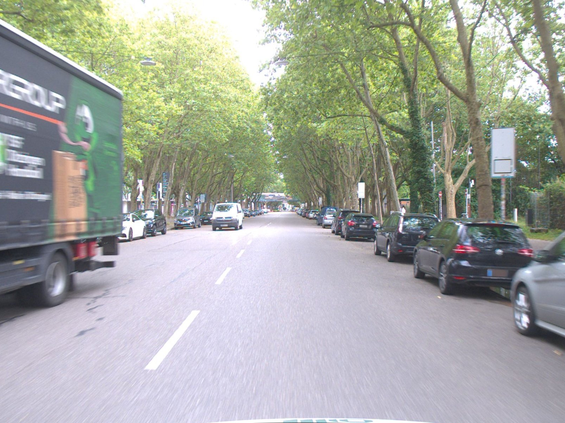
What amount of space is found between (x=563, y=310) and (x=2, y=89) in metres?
7.37

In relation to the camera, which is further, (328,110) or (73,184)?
(328,110)

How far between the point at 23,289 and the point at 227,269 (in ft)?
18.5

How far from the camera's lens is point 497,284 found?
10.6 meters

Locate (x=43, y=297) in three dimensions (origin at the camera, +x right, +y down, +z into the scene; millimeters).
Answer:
(-3870, 1333, 9378)

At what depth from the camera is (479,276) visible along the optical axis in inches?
411

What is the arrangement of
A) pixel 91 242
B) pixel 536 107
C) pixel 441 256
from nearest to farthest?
pixel 91 242 → pixel 441 256 → pixel 536 107

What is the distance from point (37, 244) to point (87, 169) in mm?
2215

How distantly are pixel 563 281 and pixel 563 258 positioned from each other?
415mm

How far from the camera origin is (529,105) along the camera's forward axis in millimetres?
43207

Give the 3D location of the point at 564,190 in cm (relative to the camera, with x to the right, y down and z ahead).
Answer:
(1571, -109, 3128)

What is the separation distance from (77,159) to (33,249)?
181 centimetres

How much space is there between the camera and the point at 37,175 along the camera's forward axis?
8313 millimetres

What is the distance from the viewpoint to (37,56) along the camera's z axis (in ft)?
27.6

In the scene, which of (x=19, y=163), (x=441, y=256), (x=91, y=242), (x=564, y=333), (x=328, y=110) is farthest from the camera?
(x=328, y=110)

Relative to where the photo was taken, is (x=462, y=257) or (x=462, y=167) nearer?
(x=462, y=257)

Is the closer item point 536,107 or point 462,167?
point 536,107

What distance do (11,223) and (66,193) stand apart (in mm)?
1626

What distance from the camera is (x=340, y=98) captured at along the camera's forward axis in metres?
35.4

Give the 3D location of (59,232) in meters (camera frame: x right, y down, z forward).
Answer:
(-3.45, 0.31, 8.91)

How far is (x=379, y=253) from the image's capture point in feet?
66.9

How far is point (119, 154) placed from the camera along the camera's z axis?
11.7 m

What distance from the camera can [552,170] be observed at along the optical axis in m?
48.5
